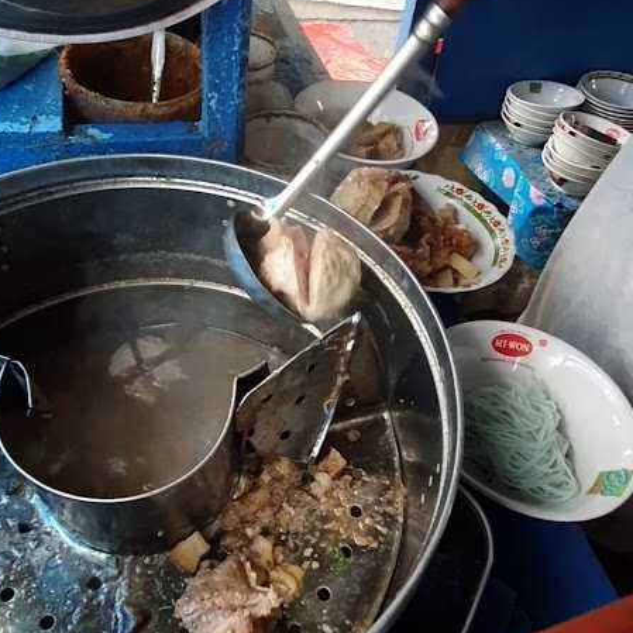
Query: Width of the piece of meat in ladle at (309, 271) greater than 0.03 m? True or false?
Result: True
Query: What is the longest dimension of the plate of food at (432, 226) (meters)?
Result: 0.198 m
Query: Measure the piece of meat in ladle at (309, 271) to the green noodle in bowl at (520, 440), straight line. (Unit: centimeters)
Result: 22.6 cm
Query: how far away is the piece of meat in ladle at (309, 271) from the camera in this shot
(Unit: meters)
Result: 0.598 m
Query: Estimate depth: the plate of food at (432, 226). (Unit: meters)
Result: 0.901 m
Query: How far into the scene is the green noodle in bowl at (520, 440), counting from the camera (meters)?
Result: 0.663 m
